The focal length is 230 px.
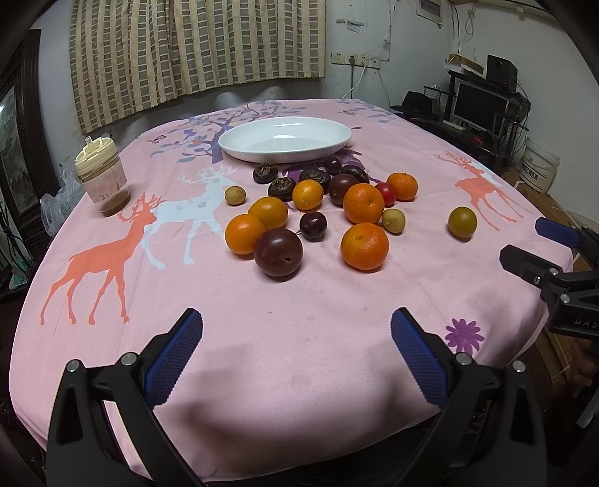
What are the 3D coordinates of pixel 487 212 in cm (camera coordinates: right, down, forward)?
(29.4, -5.2, 26.1)

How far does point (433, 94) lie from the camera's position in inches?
44.42

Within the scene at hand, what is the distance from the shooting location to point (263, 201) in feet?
0.768

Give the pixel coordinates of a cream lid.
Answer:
(97, 156)

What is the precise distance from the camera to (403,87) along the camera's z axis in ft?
3.874

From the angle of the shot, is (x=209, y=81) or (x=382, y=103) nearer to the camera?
(x=209, y=81)

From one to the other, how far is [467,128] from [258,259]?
175.5 centimetres

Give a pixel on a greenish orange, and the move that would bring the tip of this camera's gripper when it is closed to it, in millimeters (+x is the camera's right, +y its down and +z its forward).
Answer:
[462,222], offset (190, -63, 82)

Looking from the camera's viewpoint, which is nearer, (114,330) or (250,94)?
(114,330)

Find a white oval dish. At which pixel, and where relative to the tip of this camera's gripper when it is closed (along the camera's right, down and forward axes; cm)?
[329,129], offset (7.2, -29.0, 32.4)

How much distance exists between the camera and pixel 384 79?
3.752ft

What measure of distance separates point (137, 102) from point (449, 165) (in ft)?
4.207

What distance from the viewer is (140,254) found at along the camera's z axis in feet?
0.732

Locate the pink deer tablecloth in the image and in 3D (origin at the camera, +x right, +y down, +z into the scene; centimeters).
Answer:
(300, 318), at (0.3, 5.4, 16.6)

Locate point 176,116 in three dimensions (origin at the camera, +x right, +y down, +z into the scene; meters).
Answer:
(-0.664, -0.725, 1.007)

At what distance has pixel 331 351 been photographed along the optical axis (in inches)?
5.64

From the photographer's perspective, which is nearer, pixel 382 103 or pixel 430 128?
pixel 430 128

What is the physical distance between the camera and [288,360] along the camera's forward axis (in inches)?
5.57

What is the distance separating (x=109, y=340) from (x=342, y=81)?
5.025 ft

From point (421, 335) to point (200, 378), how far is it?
0.139m

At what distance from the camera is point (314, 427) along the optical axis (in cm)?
10.5
